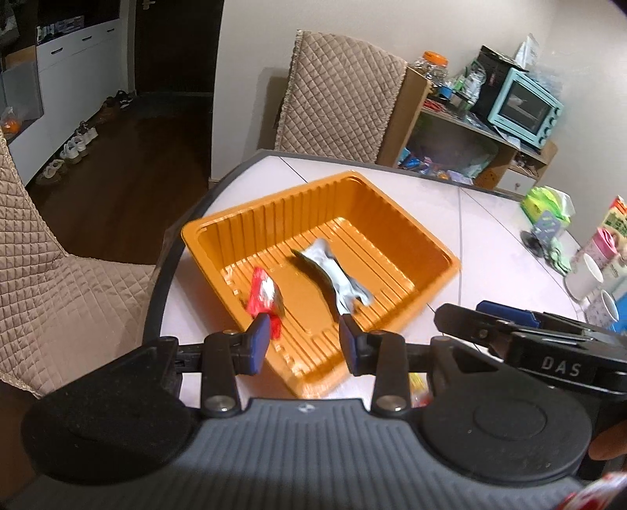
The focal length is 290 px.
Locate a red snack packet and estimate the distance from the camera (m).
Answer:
(265, 294), 0.273 m

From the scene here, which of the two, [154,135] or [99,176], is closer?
[99,176]

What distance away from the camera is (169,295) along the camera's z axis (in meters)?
0.306

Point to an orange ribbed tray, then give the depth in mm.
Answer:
(411, 232), 380 mm

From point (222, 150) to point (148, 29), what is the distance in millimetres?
1934

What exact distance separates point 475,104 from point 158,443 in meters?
1.511

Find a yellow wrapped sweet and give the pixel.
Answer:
[419, 388]

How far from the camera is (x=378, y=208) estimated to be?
1.341 feet

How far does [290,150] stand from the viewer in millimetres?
1142

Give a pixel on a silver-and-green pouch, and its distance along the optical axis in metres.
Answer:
[332,275], 0.339 metres

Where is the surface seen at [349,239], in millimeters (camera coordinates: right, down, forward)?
(63, -13, 424)

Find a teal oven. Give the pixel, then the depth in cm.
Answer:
[521, 106], 98.1 cm

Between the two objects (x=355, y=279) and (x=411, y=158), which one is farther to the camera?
(x=411, y=158)

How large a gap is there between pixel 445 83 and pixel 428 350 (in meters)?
1.342

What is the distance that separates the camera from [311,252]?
15.09 inches

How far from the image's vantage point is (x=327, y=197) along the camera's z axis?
0.409 m

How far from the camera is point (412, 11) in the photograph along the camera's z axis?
0.894m

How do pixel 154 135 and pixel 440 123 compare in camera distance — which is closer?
pixel 440 123

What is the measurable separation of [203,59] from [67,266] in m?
2.375

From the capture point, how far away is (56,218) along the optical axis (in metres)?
1.185

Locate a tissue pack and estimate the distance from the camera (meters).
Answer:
[547, 199], 0.593 meters

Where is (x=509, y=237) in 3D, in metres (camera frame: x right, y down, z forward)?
(0.466, -0.025, 0.553)

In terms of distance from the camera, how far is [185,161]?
169.1 cm
